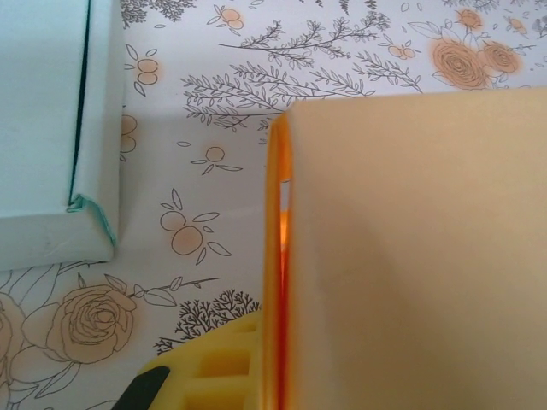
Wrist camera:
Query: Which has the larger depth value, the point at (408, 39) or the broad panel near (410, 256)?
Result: point at (408, 39)
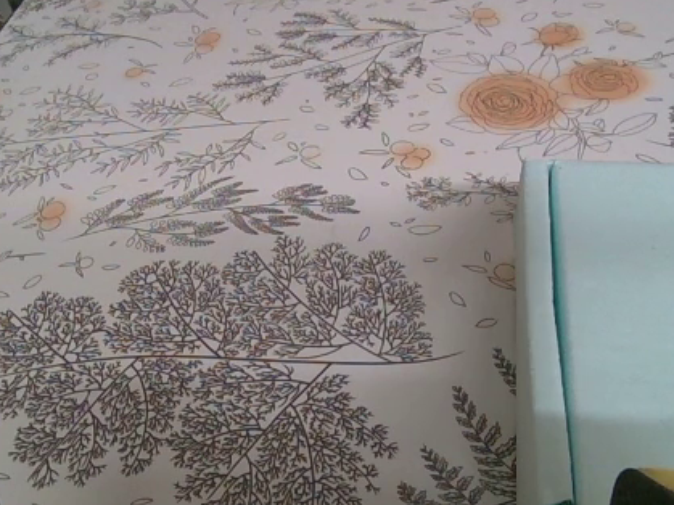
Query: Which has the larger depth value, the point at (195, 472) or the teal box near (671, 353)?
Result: point at (195, 472)
